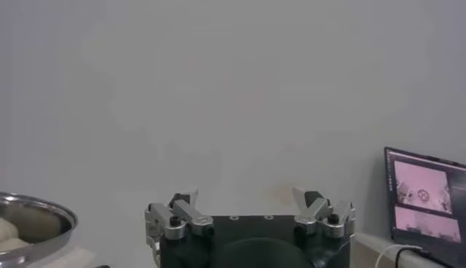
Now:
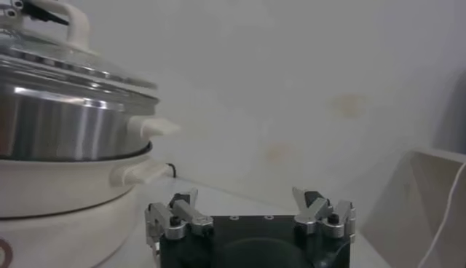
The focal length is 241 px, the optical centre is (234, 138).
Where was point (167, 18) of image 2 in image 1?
[111, 114]
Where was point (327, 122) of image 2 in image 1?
[265, 209]
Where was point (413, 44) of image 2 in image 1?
[332, 137]
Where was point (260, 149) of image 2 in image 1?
hidden
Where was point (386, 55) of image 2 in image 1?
[311, 146]
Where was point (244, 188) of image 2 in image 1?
out of view
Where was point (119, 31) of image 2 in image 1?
[61, 126]
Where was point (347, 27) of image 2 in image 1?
[276, 123]
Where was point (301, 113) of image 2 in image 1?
[240, 202]
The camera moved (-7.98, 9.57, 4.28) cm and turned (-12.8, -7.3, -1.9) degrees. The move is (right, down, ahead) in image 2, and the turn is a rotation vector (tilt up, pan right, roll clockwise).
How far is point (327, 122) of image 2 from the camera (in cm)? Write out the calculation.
Same point in image 1: (265, 209)
Lens distortion: small
Corrected for the turn = (265, 209) rotated by (12.8, 7.3, 1.9) degrees = (294, 156)
Shift in y = 156 - 122 = 34 px
Pixels from centre = 156 - 138 = 18 px
Depth = (focal length · move down - pixels from centre · move ahead) / shift = (241 · 9.57 - 18 · 4.28) / 34 = (2306.37 - 77.04) / 34 = 2229.33 / 34 = 65.6 cm
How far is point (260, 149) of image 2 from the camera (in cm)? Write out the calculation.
Same point in image 1: hidden, so can't triangulate
Depth ≈ 67.3 cm
